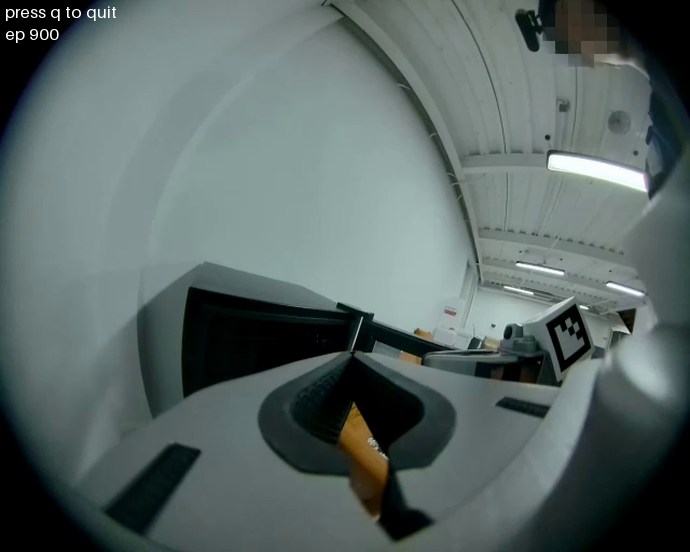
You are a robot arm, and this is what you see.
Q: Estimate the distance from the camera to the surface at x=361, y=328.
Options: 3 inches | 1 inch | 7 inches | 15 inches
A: 15 inches
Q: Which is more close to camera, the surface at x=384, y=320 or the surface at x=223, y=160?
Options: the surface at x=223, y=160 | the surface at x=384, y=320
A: the surface at x=223, y=160
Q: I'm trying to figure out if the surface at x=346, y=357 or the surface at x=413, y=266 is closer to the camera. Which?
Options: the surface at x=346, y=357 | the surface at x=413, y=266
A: the surface at x=346, y=357
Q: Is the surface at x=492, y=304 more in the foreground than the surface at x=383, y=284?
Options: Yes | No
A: No
